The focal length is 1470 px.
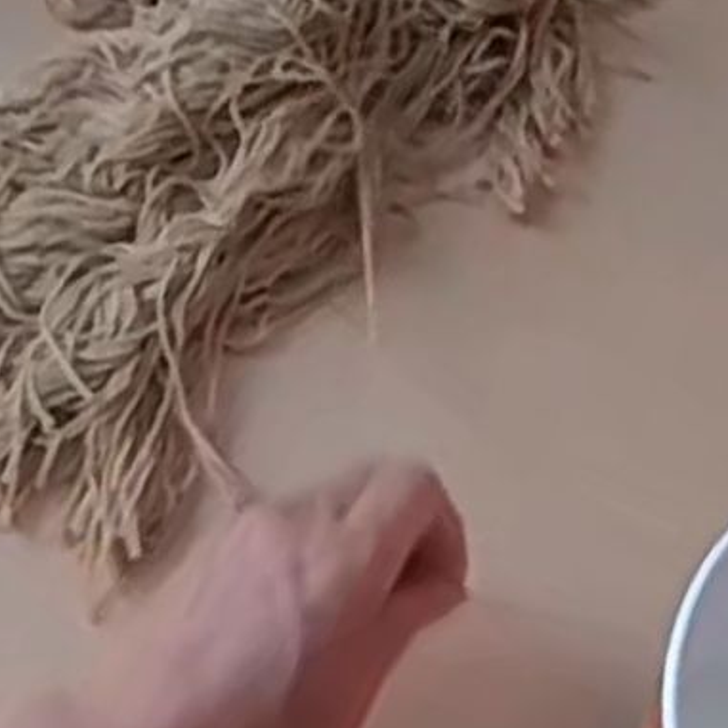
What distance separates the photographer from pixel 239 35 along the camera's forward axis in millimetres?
577

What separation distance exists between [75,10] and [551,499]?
293 mm

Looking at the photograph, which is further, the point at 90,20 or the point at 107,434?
the point at 90,20

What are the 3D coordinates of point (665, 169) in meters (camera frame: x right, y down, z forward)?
(0.126, -0.082, 0.623)

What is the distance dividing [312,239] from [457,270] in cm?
6.1

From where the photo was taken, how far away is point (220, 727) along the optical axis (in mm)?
388

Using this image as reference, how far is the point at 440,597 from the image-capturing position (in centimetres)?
45.3

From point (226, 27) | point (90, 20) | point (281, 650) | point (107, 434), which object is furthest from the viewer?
point (90, 20)

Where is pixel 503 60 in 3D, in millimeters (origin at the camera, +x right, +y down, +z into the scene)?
(59, -128, 625)

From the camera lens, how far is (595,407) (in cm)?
58.2

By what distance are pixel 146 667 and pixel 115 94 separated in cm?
27.2

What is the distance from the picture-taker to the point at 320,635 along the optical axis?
0.40m

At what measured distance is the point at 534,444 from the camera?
574 mm

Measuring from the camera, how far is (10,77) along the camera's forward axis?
1.944 ft

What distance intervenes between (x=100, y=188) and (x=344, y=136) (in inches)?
3.82

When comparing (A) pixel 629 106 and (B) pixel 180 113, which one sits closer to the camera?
(B) pixel 180 113

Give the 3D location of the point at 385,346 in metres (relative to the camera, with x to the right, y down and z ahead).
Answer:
(0.008, -0.007, 0.577)

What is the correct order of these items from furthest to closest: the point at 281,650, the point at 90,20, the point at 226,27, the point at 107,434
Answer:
1. the point at 90,20
2. the point at 226,27
3. the point at 107,434
4. the point at 281,650

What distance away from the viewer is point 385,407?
57.0 centimetres

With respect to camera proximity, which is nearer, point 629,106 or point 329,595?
point 329,595

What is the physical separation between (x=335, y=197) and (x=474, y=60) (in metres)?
0.09

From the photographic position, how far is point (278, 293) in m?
0.57

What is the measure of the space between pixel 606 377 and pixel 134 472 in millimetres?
192
